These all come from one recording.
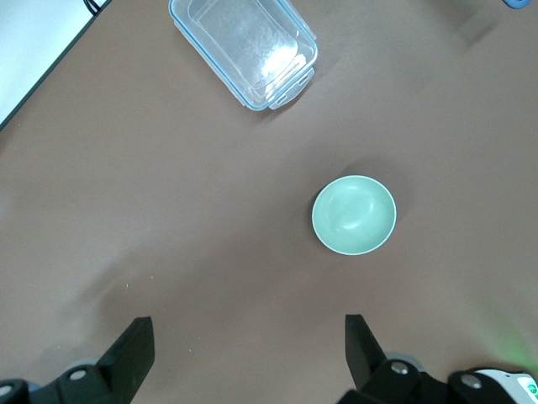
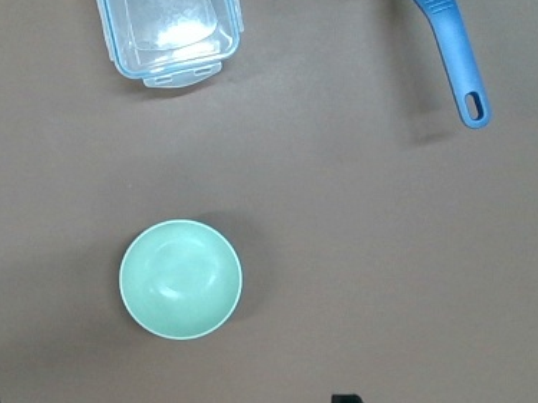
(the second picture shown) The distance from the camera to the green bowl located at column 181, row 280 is 0.635 meters.
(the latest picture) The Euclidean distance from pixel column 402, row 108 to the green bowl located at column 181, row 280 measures 0.323 meters.
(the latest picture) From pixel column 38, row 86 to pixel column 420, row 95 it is 0.438 meters.
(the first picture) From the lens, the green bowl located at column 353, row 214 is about 0.560 meters away.
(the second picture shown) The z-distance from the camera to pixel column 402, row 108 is 0.660 meters.
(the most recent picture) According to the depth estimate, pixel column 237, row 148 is 0.640 meters from the camera.
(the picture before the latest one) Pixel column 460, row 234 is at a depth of 0.563 meters.
